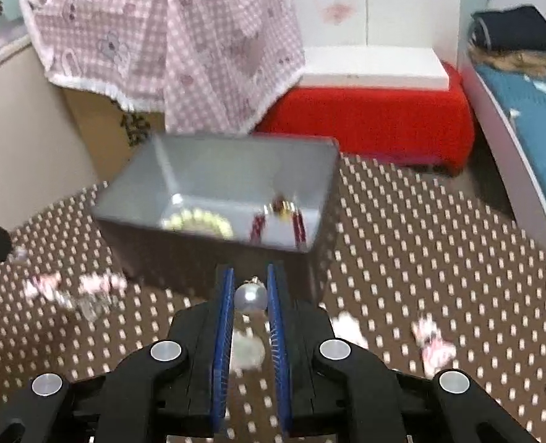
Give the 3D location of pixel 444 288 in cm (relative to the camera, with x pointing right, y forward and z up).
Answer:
(11.5, 23.6, -4.7)

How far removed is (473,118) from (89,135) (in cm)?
130.8

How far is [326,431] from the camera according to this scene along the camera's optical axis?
0.070 m

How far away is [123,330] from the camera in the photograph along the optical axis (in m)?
0.240

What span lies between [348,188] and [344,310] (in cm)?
11.8

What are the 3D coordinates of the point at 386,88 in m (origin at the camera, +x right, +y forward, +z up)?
(0.386, 1.186, 0.435)

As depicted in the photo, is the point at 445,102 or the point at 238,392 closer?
the point at 238,392

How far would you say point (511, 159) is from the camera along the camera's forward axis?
86.7cm

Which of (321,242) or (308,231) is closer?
(321,242)

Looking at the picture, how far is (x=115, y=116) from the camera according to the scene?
0.966 metres

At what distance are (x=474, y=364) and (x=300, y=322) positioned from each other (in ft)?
0.536

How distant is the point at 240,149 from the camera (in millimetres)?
273

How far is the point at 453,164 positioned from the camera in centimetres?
130.5

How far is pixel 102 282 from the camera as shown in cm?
26.4

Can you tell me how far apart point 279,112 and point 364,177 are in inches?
39.50

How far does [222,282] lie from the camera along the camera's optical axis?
0.365 feet

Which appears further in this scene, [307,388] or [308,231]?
[308,231]
